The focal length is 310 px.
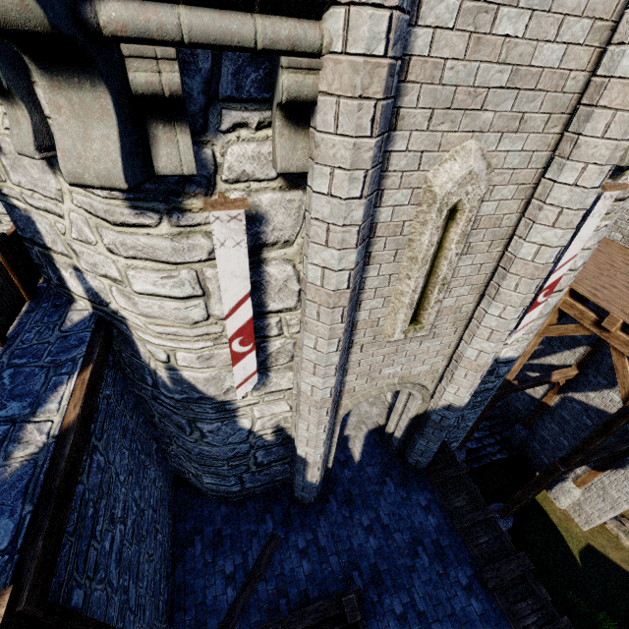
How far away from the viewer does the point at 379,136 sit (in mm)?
2566

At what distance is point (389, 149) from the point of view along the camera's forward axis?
3.15 metres

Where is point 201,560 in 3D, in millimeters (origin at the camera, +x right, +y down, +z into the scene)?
(-2277, 4981, 6363)

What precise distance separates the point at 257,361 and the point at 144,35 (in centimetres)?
357

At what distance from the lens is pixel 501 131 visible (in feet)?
11.1

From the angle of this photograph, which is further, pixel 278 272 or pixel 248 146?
pixel 278 272

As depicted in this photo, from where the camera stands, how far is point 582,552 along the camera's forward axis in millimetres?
11867

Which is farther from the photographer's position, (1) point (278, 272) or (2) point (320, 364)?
(2) point (320, 364)

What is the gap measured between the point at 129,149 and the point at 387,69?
6.41 feet

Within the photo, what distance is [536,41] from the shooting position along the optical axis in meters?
2.92

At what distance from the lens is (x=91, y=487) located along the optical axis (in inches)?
142

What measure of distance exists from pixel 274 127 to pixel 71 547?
14.3 feet

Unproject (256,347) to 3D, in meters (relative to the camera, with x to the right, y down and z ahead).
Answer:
(-0.82, 0.46, 4.39)

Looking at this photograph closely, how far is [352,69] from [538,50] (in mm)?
2148

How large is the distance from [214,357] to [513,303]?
434 cm

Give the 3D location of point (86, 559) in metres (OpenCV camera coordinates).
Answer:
(-2.37, 2.56, 3.28)

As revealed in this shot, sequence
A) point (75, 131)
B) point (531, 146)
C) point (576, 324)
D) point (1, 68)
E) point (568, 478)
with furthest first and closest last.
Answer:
point (568, 478), point (576, 324), point (531, 146), point (1, 68), point (75, 131)

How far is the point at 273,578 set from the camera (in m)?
6.22

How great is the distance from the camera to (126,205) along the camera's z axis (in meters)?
2.93

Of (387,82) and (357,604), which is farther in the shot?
(357,604)

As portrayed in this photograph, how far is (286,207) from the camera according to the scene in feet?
10.7

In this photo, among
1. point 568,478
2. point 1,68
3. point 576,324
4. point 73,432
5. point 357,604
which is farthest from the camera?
point 568,478

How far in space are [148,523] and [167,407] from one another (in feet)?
6.60
